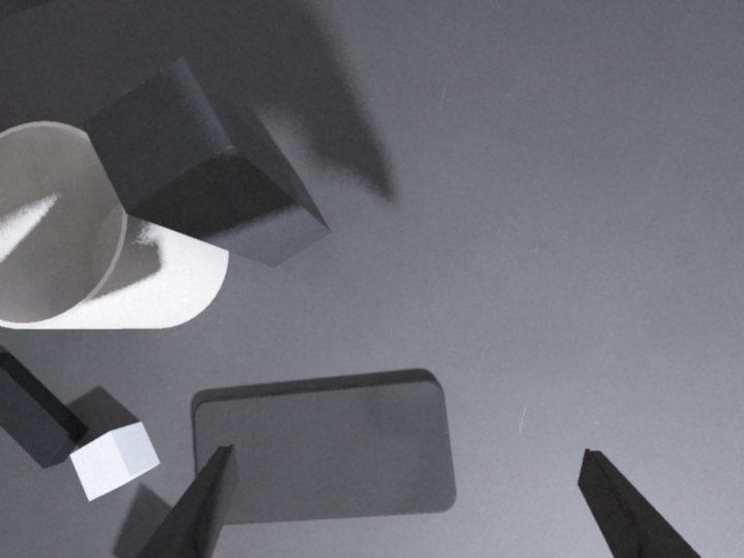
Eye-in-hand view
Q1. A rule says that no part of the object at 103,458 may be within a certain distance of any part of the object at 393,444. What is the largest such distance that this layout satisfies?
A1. around 28 mm

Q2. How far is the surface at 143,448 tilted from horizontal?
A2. around 90 deg

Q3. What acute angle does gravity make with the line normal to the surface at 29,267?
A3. around 90 deg

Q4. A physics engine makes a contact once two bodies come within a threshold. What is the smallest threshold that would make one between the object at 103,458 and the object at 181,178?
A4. around 130 mm

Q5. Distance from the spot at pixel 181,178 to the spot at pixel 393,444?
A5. around 186 mm

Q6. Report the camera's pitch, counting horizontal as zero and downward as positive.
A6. around 80 deg

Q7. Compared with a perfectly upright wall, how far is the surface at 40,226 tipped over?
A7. around 0 deg

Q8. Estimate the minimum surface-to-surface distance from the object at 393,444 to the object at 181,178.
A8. around 77 mm

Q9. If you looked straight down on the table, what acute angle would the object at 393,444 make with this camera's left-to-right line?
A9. around 6 deg

